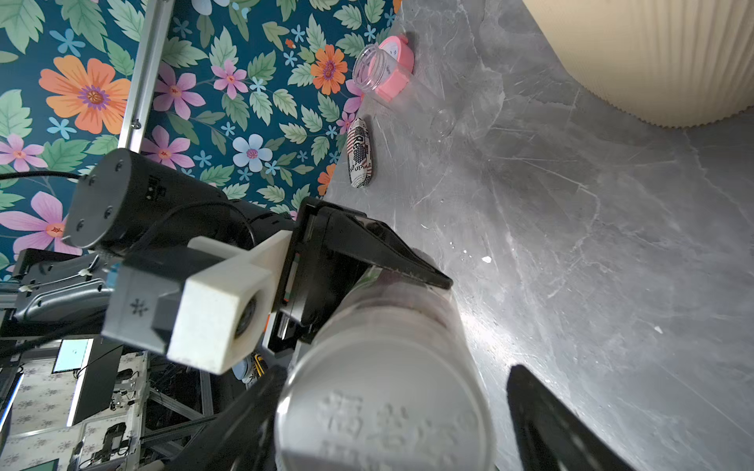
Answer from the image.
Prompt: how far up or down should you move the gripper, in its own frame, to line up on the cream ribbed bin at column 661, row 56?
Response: It's 106 mm up in the gripper's frame.

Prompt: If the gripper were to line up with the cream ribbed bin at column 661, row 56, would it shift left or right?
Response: Pretty sure it's right.

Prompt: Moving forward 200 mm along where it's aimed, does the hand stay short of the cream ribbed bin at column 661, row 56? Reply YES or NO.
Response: NO.

